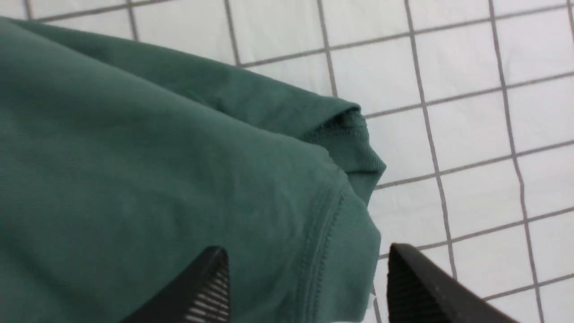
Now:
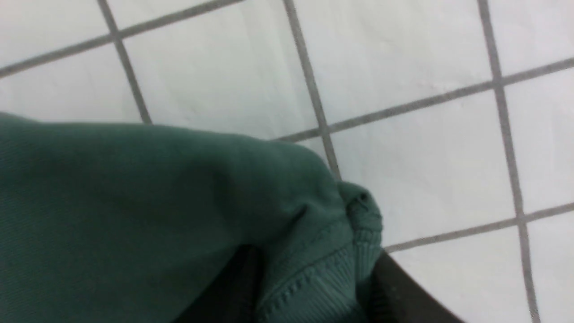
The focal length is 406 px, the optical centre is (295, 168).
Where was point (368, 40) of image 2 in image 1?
[352, 5]
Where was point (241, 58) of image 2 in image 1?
[288, 6]
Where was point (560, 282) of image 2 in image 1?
[442, 142]
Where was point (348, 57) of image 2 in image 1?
[342, 13]
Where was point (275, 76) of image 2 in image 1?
[304, 17]
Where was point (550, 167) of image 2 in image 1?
[435, 78]
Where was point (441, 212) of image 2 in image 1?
[384, 98]
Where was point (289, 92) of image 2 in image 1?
[311, 27]
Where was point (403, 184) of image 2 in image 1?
[366, 81]
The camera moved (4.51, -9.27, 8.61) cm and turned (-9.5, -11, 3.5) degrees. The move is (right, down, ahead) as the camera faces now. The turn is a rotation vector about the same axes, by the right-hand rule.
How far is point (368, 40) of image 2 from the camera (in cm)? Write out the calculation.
In image 1: (352, 5)
Lens distortion: small
Corrected for the turn = (352, 5) rotated by (9.5, 11, -3.5) degrees = (430, -96)
Disparity in y = -96 - 40 = -136 px
Pixels from centre = -96 - 168 = -264 px
Depth = (focal length × move down - pixels from centre × move ahead) / disparity = (406 × (-9.27) - (-264) × 8.61) / (-136) = (-3763.62 - (-2273.04)) / (-136) = -1490.58 / (-136) = 11.0 cm
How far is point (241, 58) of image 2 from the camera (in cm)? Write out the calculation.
In image 1: (288, 6)
Lens distortion: small
Corrected for the turn = (288, 6) rotated by (9.5, 11, -3.5) degrees = (356, -83)
Disparity in y = -83 - 58 = -141 px
Pixels from centre = -83 - 168 = -251 px
Depth = (focal length × move down - pixels from centre × move ahead) / disparity = (406 × (-9.27) - (-251) × 8.61) / (-141) = (-3763.62 - (-2161.11)) / (-141) = -1602.51 / (-141) = 11.4 cm
